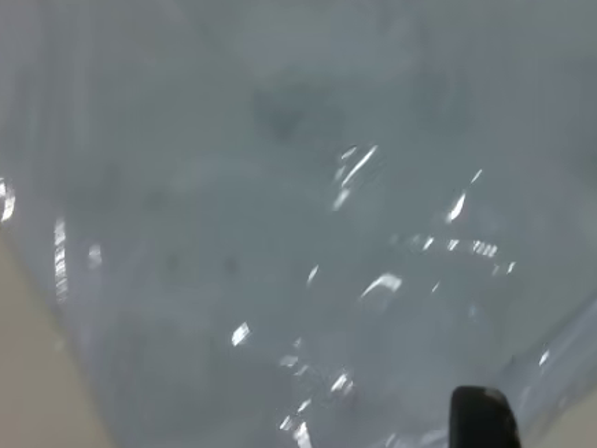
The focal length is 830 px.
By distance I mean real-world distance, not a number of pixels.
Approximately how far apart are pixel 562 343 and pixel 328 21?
0.11m

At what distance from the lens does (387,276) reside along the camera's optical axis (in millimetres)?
233

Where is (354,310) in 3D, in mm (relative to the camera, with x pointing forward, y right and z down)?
(238, 16, 25)

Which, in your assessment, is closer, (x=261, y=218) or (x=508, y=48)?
(x=508, y=48)

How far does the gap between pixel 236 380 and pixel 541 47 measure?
132mm

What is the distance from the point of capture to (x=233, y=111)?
26.2 cm

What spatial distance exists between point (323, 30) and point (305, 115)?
2.5 centimetres

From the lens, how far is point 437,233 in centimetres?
22.5

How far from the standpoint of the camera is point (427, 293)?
0.23 meters

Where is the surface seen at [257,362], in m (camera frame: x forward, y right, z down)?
(0.254, -0.012, 0.042)

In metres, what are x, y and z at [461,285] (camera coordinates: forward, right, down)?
(0.221, 0.044, 0.017)

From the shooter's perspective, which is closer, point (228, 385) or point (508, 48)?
point (508, 48)

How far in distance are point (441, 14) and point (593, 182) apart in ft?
0.20

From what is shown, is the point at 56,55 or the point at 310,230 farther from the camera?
the point at 56,55

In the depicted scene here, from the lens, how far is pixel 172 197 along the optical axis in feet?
0.90

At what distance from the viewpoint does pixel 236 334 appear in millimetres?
259

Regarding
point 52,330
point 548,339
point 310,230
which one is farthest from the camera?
point 52,330

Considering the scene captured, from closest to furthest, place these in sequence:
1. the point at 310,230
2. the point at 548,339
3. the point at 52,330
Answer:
1. the point at 548,339
2. the point at 310,230
3. the point at 52,330

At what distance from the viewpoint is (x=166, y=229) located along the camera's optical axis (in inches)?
10.81

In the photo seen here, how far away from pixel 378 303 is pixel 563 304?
5.1 centimetres

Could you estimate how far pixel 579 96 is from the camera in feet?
0.68

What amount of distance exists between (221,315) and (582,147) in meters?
0.12

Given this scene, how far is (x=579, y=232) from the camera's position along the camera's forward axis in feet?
0.68
